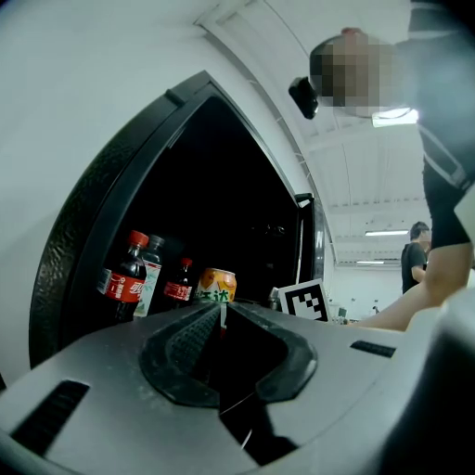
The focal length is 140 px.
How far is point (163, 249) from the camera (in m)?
0.32
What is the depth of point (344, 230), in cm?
329.3
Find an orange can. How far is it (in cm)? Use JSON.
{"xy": [217, 285], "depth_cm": 20.1}
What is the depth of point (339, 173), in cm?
187.3
